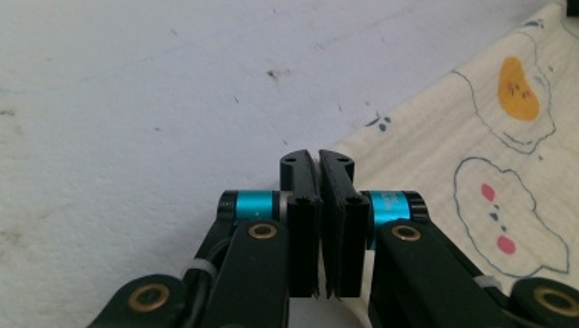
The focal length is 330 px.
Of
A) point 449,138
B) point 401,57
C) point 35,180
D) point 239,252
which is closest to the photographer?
point 239,252

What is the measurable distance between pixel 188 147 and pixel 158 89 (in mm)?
36

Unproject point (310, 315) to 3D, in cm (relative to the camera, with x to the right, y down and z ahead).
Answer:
(0.7, 5.1, 11.3)

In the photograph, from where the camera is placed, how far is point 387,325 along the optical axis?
71 millimetres

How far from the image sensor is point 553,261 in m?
0.140

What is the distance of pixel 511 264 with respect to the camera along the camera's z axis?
132 millimetres

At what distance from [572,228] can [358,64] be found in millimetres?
135

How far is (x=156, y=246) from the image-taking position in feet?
0.372

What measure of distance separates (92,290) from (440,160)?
156mm

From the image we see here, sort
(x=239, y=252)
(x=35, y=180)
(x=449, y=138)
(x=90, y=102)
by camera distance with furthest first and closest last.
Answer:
1. (x=449, y=138)
2. (x=90, y=102)
3. (x=35, y=180)
4. (x=239, y=252)

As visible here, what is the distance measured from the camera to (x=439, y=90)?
0.179 meters

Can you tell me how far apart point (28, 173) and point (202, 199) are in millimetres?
63

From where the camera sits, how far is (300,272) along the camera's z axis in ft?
0.268

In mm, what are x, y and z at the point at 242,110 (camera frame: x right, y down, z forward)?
(-22, -25, 155)

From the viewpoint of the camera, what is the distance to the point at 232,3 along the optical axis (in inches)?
7.92

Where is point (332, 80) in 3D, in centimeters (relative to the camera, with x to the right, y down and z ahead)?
(2.3, -4.6, 18.1)

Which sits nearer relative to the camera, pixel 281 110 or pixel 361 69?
pixel 281 110

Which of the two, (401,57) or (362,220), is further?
(401,57)

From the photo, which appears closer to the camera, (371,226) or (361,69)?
(371,226)

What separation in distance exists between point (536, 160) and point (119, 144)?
0.692 feet

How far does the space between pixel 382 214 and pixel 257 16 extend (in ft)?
0.528

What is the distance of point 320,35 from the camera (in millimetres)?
202

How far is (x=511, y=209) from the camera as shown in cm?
15.9
